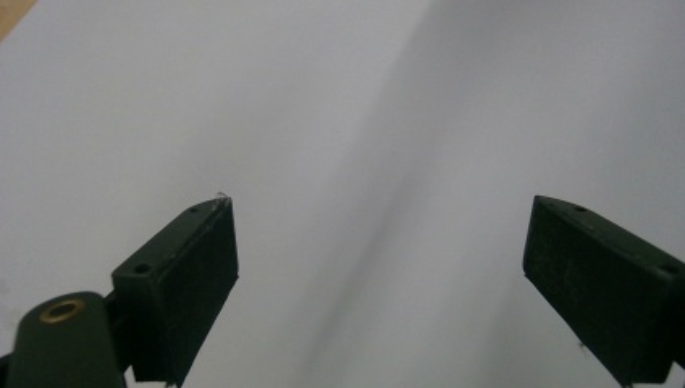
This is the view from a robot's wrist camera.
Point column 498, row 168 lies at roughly 190 millimeters from the camera.
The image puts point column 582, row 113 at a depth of 191 millimeters.
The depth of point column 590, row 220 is 81 millimeters.
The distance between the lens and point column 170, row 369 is 67 millimeters.
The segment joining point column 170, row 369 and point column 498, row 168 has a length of 176 millimeters.
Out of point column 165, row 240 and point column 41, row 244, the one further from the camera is point column 41, row 244.
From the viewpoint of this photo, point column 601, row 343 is 75 millimeters away.
